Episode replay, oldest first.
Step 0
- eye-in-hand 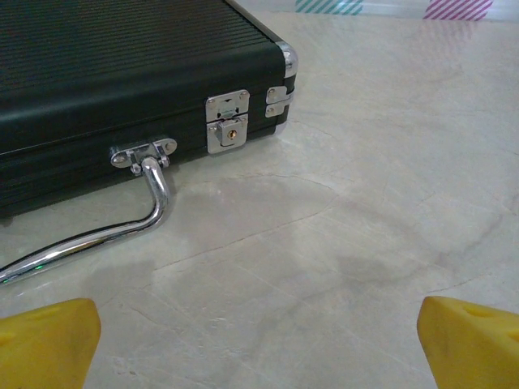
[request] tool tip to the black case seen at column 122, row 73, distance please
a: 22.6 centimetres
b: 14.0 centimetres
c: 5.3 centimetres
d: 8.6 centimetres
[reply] b
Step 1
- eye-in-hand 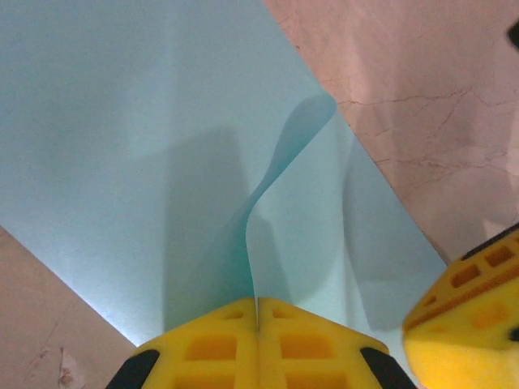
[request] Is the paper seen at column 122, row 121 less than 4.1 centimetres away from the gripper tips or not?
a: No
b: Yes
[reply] a
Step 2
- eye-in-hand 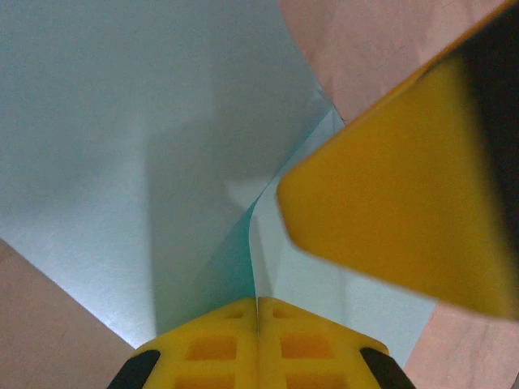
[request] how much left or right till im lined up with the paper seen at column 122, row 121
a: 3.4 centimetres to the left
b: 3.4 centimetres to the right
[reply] a
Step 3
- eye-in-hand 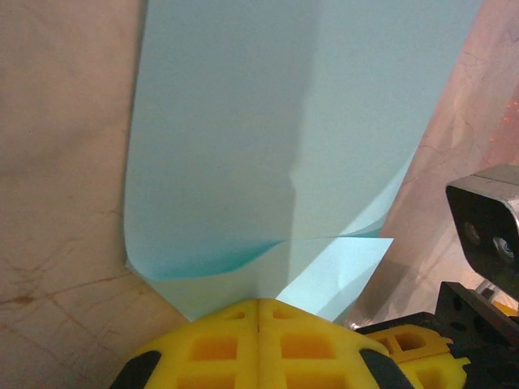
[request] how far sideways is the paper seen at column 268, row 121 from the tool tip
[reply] 0.2 centimetres to the right
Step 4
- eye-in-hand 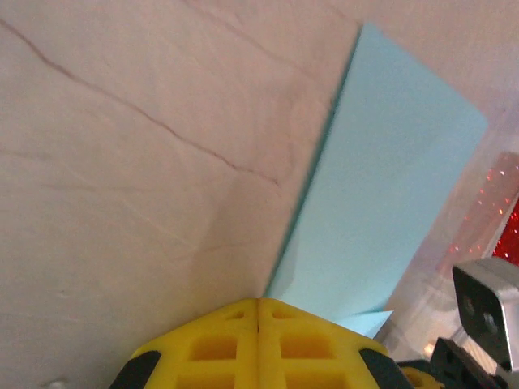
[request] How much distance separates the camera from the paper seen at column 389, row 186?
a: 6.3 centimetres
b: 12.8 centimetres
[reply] b
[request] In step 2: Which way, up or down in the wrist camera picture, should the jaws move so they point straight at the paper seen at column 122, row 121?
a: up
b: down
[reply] a
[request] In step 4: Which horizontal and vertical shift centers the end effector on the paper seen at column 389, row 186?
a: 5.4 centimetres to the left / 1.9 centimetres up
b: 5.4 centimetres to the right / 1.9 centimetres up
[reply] b
